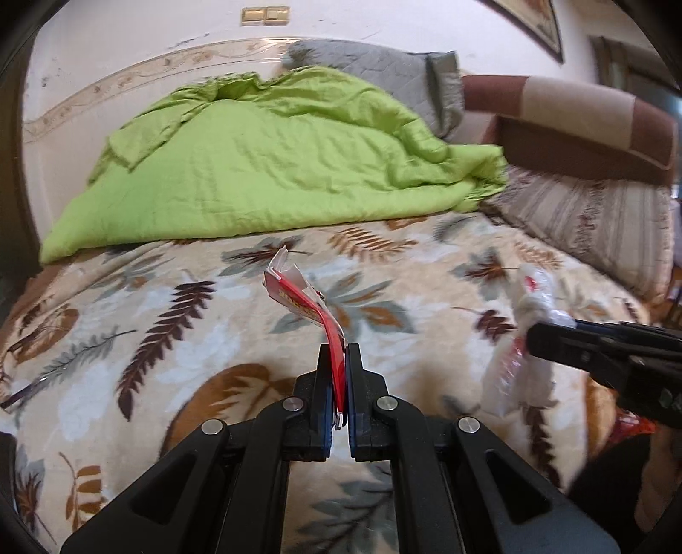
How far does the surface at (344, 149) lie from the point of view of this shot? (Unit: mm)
From the viewpoint of this photo, the surface at (344, 149) is 611 mm away.
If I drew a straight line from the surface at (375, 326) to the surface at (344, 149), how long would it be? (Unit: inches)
In the real scene, the surface at (375, 326) and the surface at (344, 149) are separated by 20.1 in, point to point.
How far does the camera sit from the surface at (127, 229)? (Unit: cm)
The camera sees the surface at (127, 229) at a depth of 39.8 cm.
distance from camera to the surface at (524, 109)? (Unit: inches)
From the viewpoint of this photo, the surface at (524, 109) is 23.0 in away.
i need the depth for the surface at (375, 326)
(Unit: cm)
The range from the camera to the surface at (375, 326) is 28.2 cm.
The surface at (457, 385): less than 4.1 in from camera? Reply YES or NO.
NO
